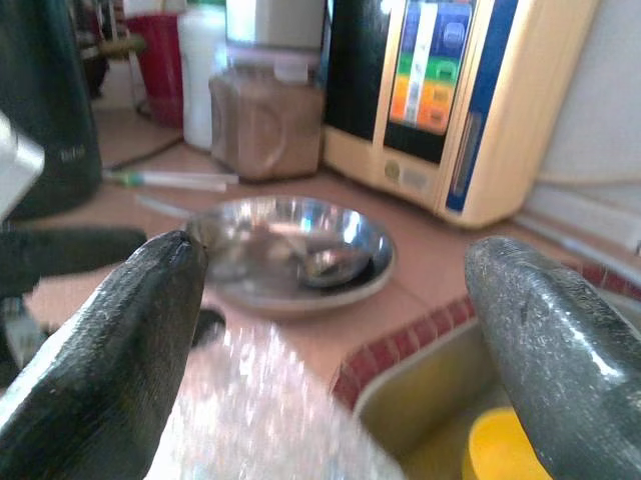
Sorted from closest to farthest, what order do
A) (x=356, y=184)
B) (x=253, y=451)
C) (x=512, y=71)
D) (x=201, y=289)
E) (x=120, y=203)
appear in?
(x=201, y=289), (x=253, y=451), (x=512, y=71), (x=120, y=203), (x=356, y=184)

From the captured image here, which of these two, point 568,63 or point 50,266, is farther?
point 568,63

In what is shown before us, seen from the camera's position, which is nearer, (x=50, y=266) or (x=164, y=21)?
(x=50, y=266)

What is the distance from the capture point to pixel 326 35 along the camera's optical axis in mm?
461

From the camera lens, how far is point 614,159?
40.1 centimetres

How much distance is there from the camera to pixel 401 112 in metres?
0.392

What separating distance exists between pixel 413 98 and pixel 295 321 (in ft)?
0.798

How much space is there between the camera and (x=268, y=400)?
154 mm

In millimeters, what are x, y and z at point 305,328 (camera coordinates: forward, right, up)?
(257, -7, -61)

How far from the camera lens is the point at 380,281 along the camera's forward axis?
0.856 feet

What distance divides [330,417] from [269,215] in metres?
0.228

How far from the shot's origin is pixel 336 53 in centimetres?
45.2

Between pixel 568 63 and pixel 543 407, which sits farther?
pixel 568 63

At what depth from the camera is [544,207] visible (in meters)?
0.464

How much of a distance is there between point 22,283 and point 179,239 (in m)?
0.097

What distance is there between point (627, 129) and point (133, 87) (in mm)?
697

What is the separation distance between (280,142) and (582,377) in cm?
42.1

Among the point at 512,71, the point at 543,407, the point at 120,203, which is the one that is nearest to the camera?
the point at 543,407

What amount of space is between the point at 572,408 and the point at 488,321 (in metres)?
0.026

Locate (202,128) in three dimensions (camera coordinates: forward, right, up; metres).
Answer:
(0.554, -0.158, 0.145)

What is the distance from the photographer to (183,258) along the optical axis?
85 mm

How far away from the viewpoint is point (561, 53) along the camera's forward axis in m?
0.333

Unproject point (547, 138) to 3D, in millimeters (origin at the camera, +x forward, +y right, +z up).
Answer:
(392, 228, 94)
